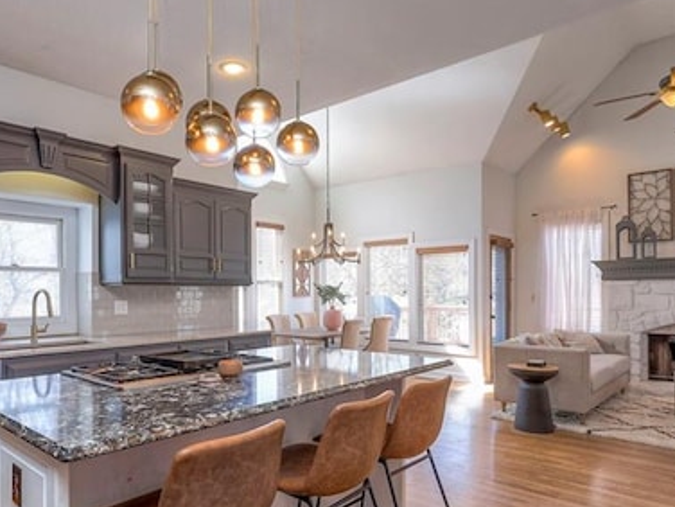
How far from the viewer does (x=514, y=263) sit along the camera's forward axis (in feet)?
28.0

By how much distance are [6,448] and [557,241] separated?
802cm

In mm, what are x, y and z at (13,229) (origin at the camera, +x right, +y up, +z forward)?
(-2581, 195, 3780)

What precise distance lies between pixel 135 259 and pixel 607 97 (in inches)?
281

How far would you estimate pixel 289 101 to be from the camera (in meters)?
4.75

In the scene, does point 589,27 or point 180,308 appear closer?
point 180,308

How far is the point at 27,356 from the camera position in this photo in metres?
3.03

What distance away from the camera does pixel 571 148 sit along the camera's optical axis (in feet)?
27.1

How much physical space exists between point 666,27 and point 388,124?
12.3 ft

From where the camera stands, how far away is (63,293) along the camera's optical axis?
4061 mm

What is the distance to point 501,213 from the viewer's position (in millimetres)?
8155

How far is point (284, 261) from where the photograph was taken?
8.28m

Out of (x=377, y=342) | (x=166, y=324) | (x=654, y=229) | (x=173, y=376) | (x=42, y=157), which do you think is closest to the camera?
(x=173, y=376)

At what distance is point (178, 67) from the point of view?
12.1ft

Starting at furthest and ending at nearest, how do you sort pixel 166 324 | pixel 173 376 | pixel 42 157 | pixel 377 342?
1. pixel 377 342
2. pixel 166 324
3. pixel 42 157
4. pixel 173 376

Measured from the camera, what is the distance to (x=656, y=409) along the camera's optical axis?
578 cm

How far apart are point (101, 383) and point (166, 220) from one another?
8.68 ft

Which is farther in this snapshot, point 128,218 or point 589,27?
point 589,27

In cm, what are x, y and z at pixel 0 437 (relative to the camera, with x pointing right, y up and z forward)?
(-107, -59, 146)

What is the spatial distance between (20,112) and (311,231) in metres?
5.62

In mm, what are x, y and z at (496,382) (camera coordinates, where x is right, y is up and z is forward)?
(1631, -1368, 5545)

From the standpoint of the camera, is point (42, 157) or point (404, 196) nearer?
point (42, 157)

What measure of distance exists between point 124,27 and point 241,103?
4.91 feet
